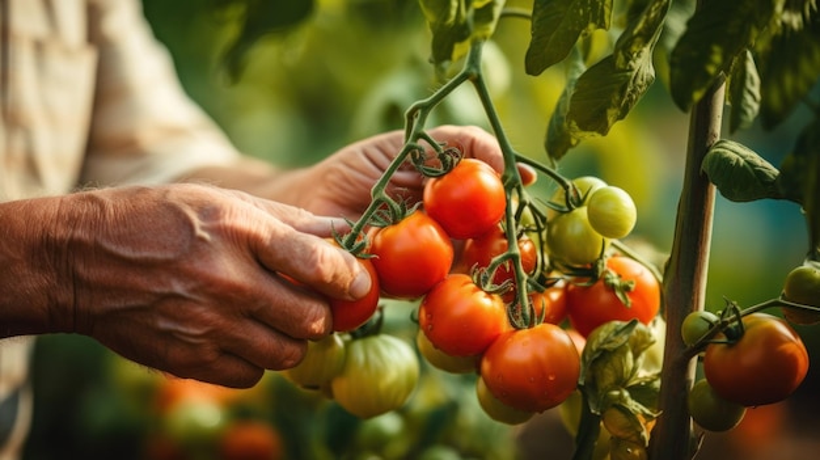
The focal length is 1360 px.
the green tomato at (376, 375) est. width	5.4 cm
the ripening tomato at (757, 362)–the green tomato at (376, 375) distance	24.8 cm
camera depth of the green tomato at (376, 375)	87.2 cm
